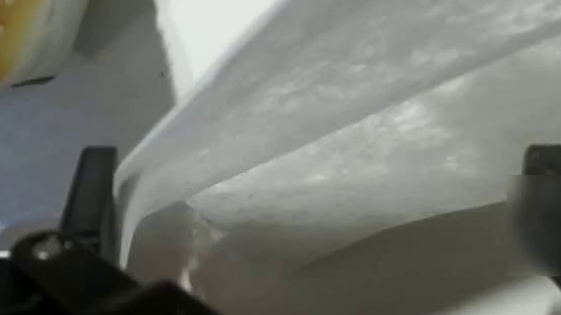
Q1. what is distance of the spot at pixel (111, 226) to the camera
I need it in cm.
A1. approx. 13.6 cm

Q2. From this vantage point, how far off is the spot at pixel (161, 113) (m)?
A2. approx. 0.268 m

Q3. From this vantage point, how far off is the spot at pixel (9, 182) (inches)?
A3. approx. 10.8 in

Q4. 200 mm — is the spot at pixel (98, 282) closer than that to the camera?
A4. yes

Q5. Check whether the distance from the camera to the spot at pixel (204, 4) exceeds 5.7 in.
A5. yes

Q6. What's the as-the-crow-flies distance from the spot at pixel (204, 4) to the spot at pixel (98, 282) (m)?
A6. approx. 0.170 m

